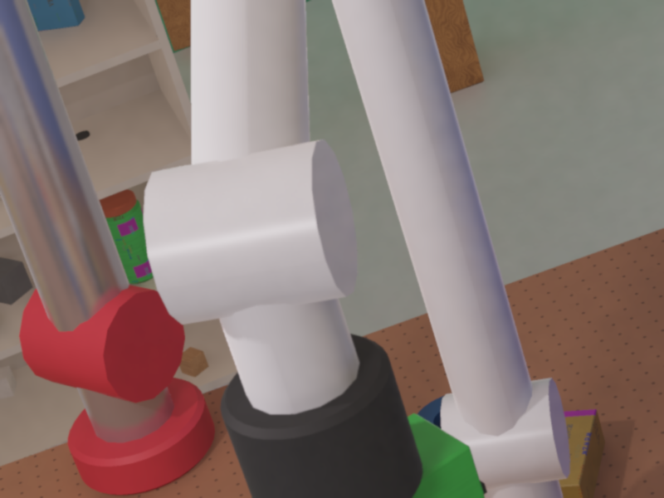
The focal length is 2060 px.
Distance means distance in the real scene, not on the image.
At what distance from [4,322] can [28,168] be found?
190.7 centimetres

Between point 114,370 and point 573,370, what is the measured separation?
1.109ft

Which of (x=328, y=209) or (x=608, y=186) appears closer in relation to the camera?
(x=328, y=209)

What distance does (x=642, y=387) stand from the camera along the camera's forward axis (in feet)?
4.855

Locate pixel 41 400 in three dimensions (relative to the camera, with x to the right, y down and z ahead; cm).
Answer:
(-48.7, 25.4, 344.7)

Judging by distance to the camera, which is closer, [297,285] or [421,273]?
[297,285]

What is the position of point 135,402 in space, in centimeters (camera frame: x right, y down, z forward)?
(-14.3, 11.2, 150.0)

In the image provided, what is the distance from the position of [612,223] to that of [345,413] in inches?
106.24

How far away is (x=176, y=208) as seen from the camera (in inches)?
30.26

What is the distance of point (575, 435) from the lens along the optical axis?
140.2 centimetres

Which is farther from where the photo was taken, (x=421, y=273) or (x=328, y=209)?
(x=421, y=273)

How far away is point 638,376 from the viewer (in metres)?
1.492

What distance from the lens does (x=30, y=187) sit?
1431 mm

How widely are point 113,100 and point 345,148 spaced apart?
0.679 meters

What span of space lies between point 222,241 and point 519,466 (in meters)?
0.504

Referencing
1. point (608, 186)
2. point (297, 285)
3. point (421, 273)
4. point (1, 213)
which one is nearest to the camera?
point (297, 285)

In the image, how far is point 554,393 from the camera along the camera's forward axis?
1.248 meters

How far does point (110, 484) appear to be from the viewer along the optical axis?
1535 millimetres

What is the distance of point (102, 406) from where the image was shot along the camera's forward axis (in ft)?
5.000

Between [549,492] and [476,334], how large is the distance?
0.427 feet

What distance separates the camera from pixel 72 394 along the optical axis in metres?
3.435

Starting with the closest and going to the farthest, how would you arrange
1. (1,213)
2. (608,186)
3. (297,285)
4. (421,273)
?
(297,285) → (421,273) → (1,213) → (608,186)

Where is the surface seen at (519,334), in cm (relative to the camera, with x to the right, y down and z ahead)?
(14.4, 6.6, 157.9)
